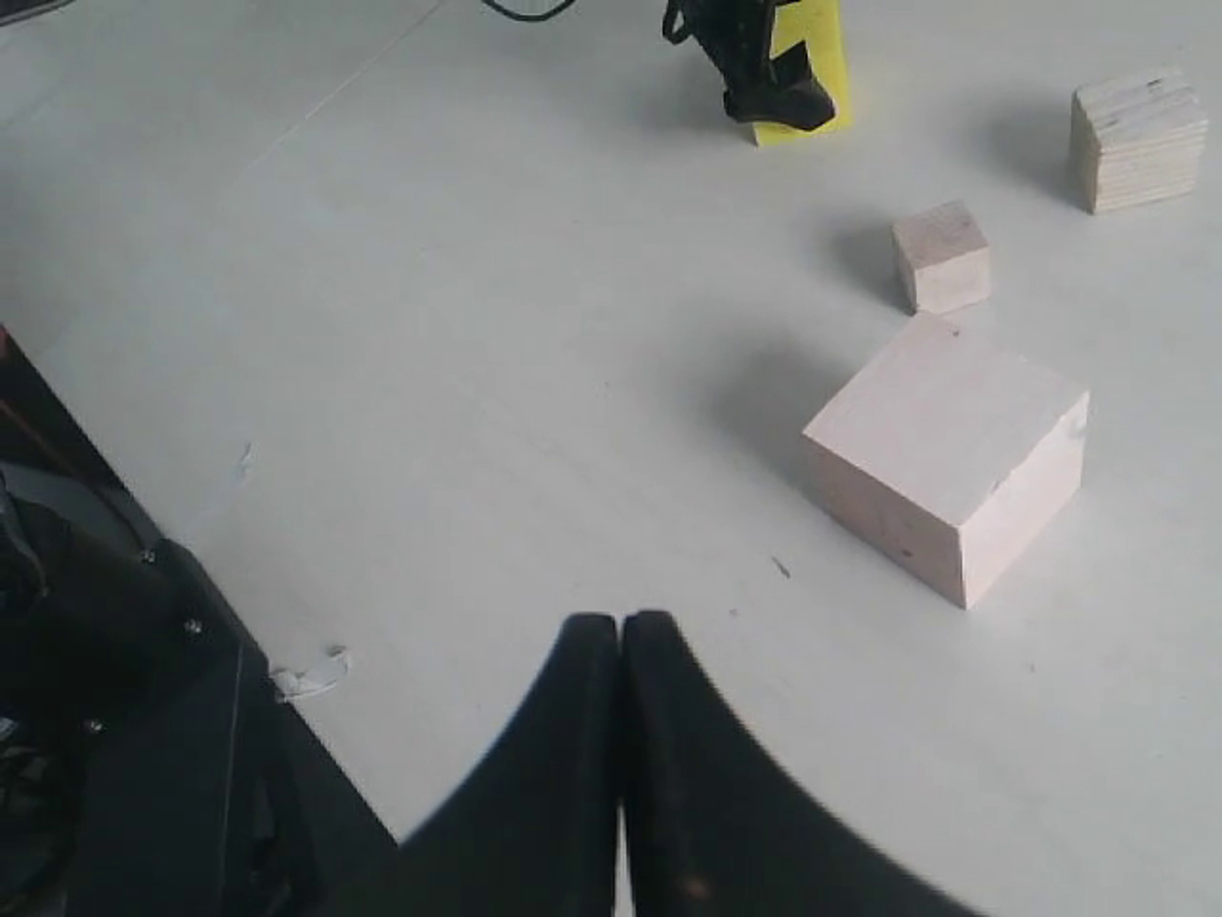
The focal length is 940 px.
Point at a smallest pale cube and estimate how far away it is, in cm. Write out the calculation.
Location: (940, 243)
Endpoints: (927, 213), (960, 306)
Size in pixels = sqrt((960 - 927)**2 + (306 - 213)**2) = 99 px
Actual size ~ 5.3 cm
Distance from the camera = focal length * actual size / size in pixels = 940 * 5.3 / 99 = 50.3 cm
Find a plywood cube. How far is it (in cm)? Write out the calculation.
Location: (948, 447)
Endpoints: (863, 368), (1042, 526)
Size in pixels = sqrt((1042 - 863)**2 + (526 - 368)**2) = 239 px
Actual size ~ 10.5 cm
Distance from the camera = focal length * actual size / size in pixels = 940 * 10.5 / 239 = 41.3 cm
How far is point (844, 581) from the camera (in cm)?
44.5
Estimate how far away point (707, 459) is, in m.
0.509
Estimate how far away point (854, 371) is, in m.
0.510
